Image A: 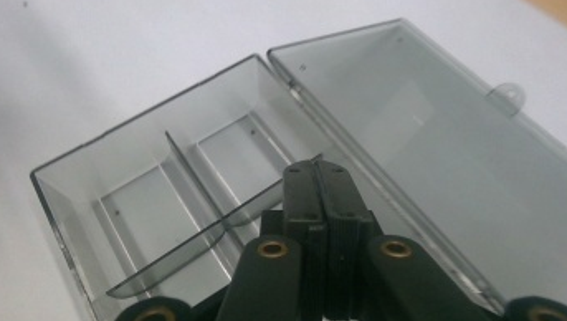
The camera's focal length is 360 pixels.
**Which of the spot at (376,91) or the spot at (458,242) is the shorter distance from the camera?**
the spot at (458,242)

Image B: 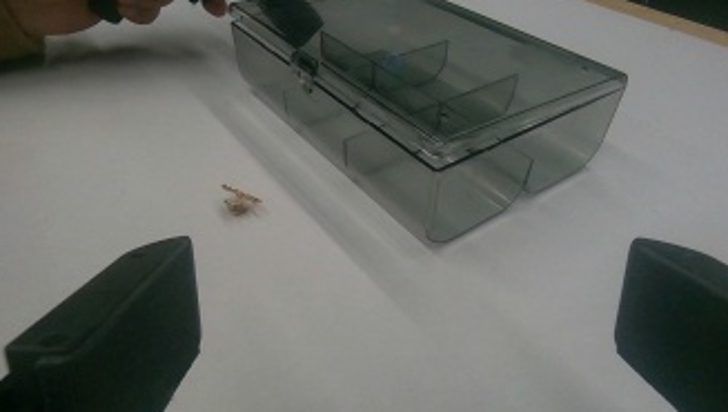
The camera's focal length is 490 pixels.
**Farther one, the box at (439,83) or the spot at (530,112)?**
the box at (439,83)

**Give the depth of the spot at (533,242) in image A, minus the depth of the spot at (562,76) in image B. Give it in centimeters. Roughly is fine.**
-6 centimeters

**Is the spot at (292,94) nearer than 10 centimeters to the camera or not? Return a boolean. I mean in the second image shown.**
false

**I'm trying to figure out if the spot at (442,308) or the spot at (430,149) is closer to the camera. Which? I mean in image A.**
the spot at (442,308)

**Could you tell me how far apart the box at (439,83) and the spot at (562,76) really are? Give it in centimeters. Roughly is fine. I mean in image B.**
9 centimeters

